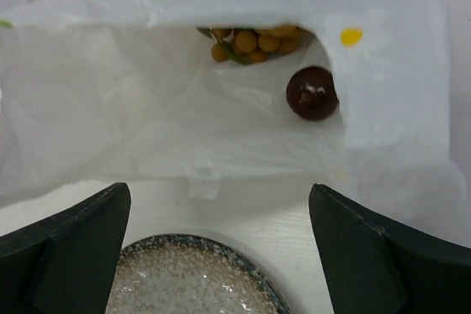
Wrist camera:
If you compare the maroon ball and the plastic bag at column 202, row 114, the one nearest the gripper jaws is the maroon ball.
